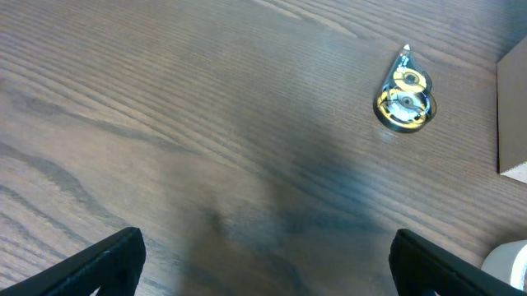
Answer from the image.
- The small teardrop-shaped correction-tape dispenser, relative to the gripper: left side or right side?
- From the hand's current position, the small teardrop-shaped correction-tape dispenser is to the right.
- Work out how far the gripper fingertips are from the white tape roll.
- The gap from the gripper tips to the white tape roll is around 158 mm.
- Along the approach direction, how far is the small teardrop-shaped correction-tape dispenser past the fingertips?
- In the pointing direction, the distance still to close between the jaws and the small teardrop-shaped correction-tape dispenser is 142 mm.
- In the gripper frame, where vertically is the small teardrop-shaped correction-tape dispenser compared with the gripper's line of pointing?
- The vertical component of the small teardrop-shaped correction-tape dispenser's offset from the gripper axis, in the wrist image, is 10 mm up.
